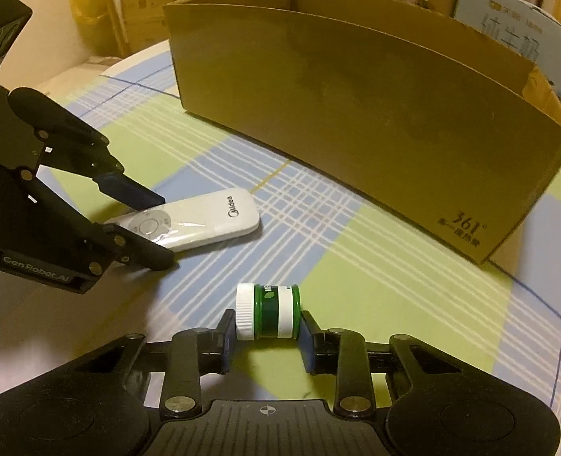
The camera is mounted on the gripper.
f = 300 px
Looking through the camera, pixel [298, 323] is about 12.6 cm away.
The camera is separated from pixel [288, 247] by 20.0 cm.
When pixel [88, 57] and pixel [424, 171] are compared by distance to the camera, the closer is pixel [424, 171].
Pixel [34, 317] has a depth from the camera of 15.2 cm.
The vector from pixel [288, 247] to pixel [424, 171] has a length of 10.5 cm.
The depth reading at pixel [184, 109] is 30.9 cm.
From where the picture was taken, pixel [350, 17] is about 30.3 cm away.
